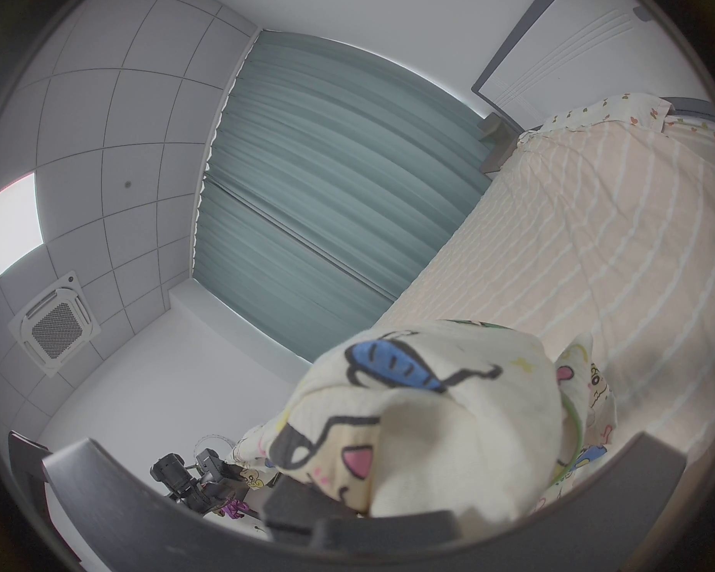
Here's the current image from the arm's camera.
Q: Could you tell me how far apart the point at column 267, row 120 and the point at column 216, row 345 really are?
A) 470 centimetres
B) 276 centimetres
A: B
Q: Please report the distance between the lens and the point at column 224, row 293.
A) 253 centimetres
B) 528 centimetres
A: A
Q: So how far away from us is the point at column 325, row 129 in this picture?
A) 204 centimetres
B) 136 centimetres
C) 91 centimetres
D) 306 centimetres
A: B
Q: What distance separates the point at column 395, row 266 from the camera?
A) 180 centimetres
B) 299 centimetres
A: A
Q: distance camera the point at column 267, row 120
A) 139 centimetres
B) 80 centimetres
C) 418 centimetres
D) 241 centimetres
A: A
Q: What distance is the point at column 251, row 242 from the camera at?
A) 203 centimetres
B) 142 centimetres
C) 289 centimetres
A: A
